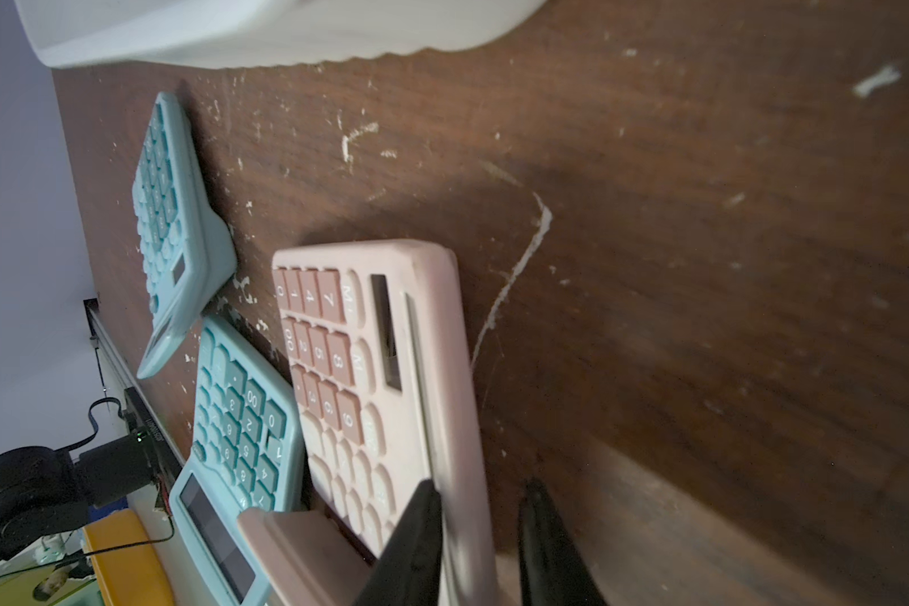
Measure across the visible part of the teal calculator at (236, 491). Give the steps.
Physical size ≈ 15.0 cm
Edge pixels: (216, 600), (262, 356)
Size in pixels = √((262 − 216)² + (600 − 356)²) = 248 px
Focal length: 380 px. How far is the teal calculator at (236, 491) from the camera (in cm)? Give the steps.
Distance = focal length × physical size ÷ size in pixels = 380 × 15.0 ÷ 248 = 23.0 cm
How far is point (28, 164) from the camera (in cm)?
49.5
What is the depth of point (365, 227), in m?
0.151
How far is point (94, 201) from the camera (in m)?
0.450
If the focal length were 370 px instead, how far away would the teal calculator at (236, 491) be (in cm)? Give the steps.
Distance = focal length × physical size ÷ size in pixels = 370 × 15.0 ÷ 248 = 22.4 cm
